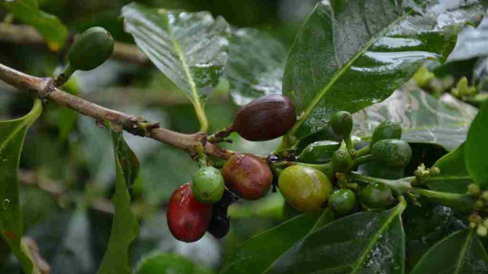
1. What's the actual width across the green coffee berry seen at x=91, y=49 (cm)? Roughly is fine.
1
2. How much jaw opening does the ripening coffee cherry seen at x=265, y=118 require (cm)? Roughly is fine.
1
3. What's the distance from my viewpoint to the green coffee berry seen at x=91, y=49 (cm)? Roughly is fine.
22
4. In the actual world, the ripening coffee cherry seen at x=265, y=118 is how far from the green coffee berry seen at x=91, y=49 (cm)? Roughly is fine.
5
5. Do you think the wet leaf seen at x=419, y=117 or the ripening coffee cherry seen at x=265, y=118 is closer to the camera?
ripening coffee cherry
